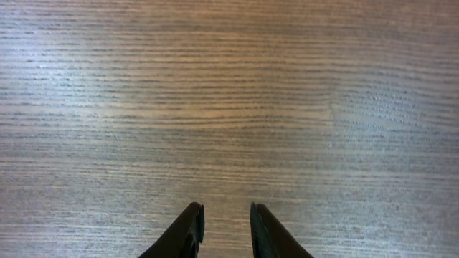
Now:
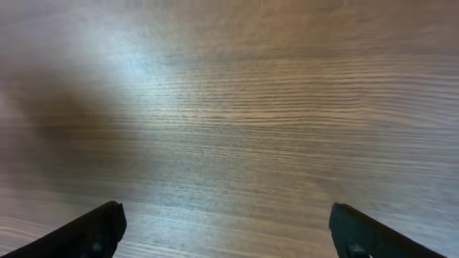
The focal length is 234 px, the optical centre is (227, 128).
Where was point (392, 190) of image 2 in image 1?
[365, 211]
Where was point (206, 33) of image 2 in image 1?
out of view
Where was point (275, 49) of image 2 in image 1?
[218, 18]
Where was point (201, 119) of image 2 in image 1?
[104, 119]
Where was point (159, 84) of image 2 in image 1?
[28, 60]
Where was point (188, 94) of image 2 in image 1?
[81, 79]
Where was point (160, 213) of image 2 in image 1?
out of view
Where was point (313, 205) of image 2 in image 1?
hidden
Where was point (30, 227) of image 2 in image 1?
out of view
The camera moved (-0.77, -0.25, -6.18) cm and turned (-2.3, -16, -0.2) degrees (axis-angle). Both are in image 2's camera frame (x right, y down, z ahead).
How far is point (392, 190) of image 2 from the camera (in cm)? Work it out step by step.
Match in image 1: (365, 211)
Lens distortion: small
Corrected for the turn = (365, 211) rotated by (2.3, 16, 0.2) degrees = (470, 220)
Parallax in x = 470 - 392 = 78 px
Pixels from centre = 470 - 227 = 243 px
Depth = (focal length * move right - pixels from centre * move ahead) / parallax = (234 * (-0.77) - 243 * (-6.18)) / 78 = (-180.18 - (-1501.74)) / 78 = 1321.56 / 78 = 16.9 cm
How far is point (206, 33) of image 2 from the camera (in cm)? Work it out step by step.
Match in image 1: out of view, so can't triangulate
Depth ≈ 19.0 cm
